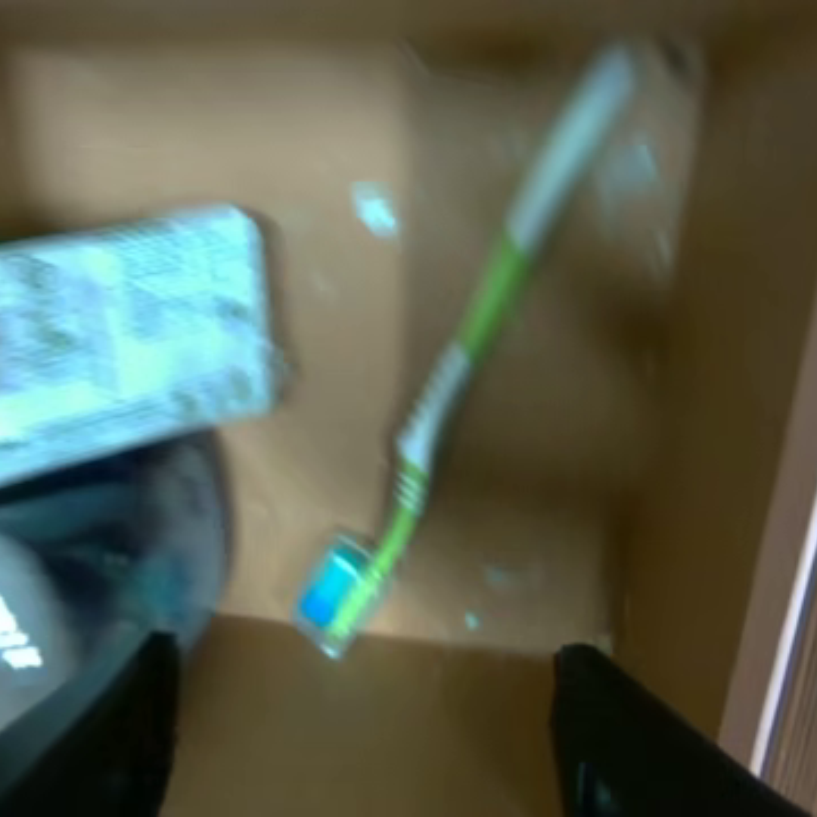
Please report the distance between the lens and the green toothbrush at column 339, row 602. 244 millimeters
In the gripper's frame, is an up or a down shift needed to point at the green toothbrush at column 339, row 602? down
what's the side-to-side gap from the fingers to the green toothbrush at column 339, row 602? left: 6 millimeters
